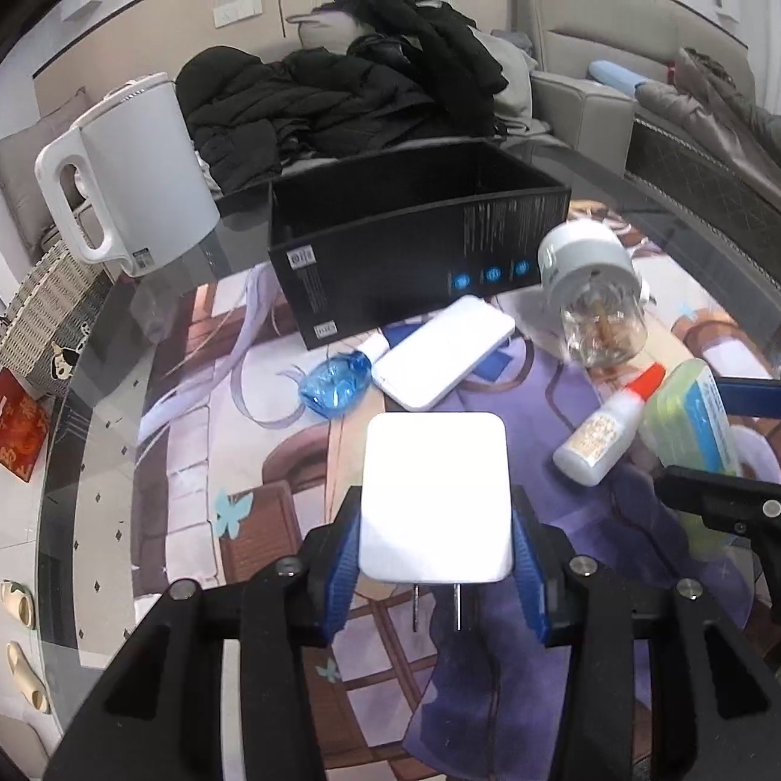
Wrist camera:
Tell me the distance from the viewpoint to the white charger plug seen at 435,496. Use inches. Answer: About 4 inches.
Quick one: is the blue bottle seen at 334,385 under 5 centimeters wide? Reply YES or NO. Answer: YES
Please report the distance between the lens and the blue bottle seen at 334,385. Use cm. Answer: The depth is 18 centimeters.
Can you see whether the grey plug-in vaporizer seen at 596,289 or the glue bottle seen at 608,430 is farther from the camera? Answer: The grey plug-in vaporizer, it's more distant.
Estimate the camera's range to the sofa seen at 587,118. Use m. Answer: Looks like 0.65 meters.
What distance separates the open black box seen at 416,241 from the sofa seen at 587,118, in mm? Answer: Around 848 millimeters.
